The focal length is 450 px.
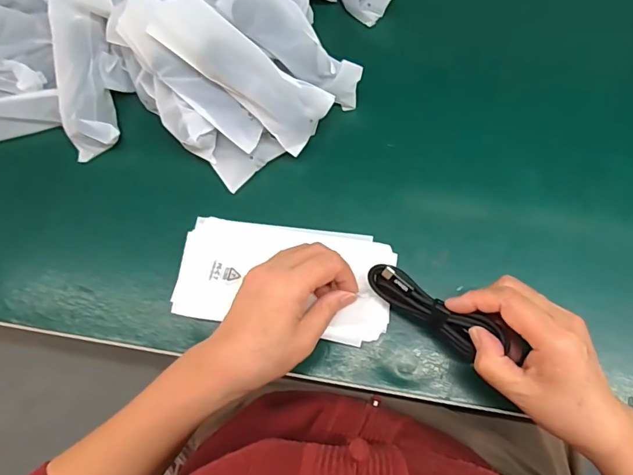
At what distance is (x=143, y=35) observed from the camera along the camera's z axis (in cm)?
39.4

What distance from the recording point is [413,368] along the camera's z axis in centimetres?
36.8

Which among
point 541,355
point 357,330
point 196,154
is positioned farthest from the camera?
point 196,154

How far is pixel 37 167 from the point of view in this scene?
0.470m

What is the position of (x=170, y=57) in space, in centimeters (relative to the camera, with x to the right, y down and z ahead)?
(-12.3, -15.3, 39.7)

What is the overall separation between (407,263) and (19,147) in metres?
0.391

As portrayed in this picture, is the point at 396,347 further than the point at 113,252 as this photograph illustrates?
No

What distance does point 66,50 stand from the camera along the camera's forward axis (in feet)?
1.411

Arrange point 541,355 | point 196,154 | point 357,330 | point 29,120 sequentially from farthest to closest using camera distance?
point 29,120, point 196,154, point 357,330, point 541,355

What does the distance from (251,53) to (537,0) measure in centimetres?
32.8

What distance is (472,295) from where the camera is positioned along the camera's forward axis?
31.0cm

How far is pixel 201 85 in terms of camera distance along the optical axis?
0.407 meters

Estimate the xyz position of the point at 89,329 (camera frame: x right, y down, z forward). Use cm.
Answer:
(-19.5, 8.0, 41.4)

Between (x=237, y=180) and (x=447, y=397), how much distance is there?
0.858ft

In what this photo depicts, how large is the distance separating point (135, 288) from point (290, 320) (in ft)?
0.571

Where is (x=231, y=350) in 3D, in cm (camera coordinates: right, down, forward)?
(-5.6, 7.6, 31.2)

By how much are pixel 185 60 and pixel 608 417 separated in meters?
0.413

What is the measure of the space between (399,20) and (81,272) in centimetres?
40.7

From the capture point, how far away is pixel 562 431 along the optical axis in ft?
0.924

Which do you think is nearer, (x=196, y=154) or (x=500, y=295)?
(x=500, y=295)

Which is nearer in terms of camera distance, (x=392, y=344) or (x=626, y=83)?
(x=392, y=344)

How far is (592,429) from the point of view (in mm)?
274

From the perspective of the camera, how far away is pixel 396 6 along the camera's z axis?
48.9 cm
